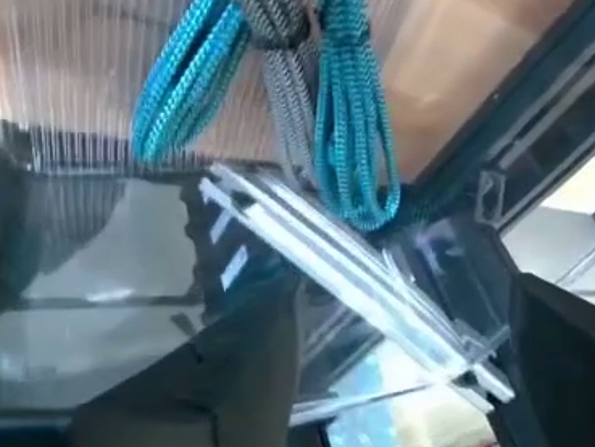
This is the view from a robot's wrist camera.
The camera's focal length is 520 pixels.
### Quick one: the spot at pixel <426, 5> nearer the lens than the spot at pixel <413, 226>? Format: JSON
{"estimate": true}

### Give me the range from the camera to the spot at pixel <89, 165>. (in centimetres) Format: JSON
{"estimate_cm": 20.4}

### What's the z-distance of the spot at pixel <378, 44> from the camera? (in centimetres) Format: JSON
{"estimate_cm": 19.2}

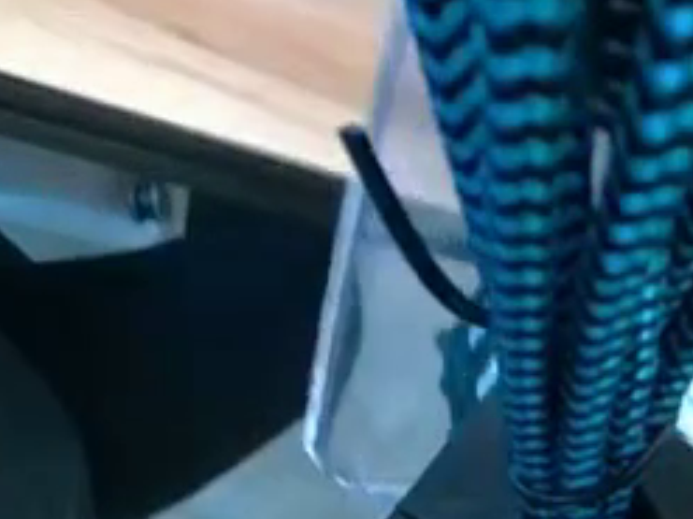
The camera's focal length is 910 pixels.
### Quick one: the spot at pixel <18, 51> nearer the lens than the spot at pixel <607, 483>? Format: JSON
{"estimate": false}

### Give me the range from the camera to the spot at pixel <447, 481>. (in centimetres) Format: JSON
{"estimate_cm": 7.9}

### What's the z-distance of the spot at pixel <582, 464> from the camera? (in centimetres) Format: JSON
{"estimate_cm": 7.1}

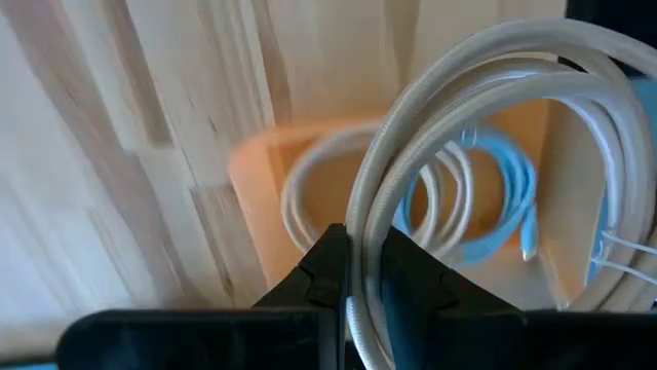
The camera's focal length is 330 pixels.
### Quick one: the spot at pixel <150, 159> nearer the lens than the spot at pixel <633, 58>? Format: JSON
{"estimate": false}

### Give me the range from the camera to the spot at pixel <502, 317>. (in centimetres) Format: JSON
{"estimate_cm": 4.0}

### What's the z-distance of the spot at pixel <97, 114> from the camera? (in centimetres) Format: JSON
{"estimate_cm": 26.0}

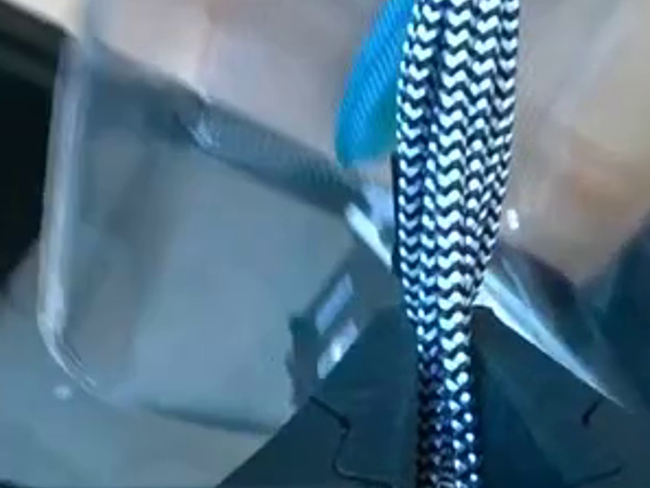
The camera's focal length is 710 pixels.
### Quick one: the spot at pixel <574, 434> nearer the lens than the spot at pixel <561, 27>? Format: JSON
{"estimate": true}

### Give me the range from the camera to the spot at pixel <476, 152>. (in centimetres) Format: JSON
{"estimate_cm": 8.8}

### What's the z-distance of the spot at pixel <543, 408> from the camera? (in centimetres) Format: JSON
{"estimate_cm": 7.1}

